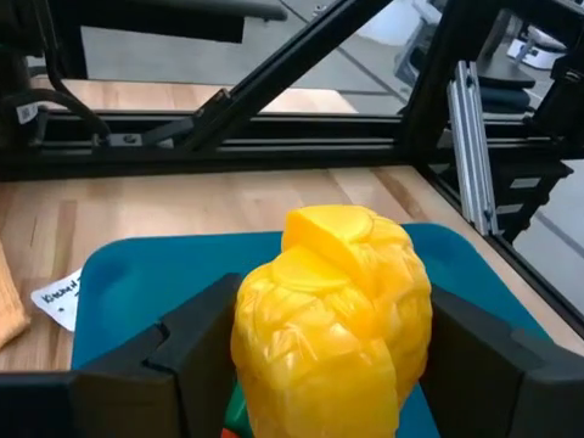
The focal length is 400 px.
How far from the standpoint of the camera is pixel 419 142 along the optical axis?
381mm

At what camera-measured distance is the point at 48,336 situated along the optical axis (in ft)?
0.640

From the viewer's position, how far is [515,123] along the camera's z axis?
47.3cm

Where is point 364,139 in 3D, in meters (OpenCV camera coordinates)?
(0.070, -0.077, 0.384)

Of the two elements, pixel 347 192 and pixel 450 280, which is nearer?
pixel 450 280

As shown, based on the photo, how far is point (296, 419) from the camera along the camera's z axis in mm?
72

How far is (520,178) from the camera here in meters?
0.454

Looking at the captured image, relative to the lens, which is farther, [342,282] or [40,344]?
[40,344]

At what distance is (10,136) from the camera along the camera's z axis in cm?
26.1

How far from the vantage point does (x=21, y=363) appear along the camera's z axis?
7.18 inches

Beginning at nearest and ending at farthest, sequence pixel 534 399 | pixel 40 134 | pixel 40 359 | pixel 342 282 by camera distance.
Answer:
pixel 534 399, pixel 342 282, pixel 40 359, pixel 40 134

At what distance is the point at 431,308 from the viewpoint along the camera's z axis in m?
0.085

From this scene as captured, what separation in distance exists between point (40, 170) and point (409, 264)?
11.38 inches

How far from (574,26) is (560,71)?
4.7 centimetres

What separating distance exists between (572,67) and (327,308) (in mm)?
517

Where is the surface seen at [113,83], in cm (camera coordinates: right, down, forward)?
(-19.9, -15.1, 43.5)

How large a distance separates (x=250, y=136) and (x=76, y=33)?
392mm

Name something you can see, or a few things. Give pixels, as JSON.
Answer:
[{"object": "teal tupperware", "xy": [135, 280]}]
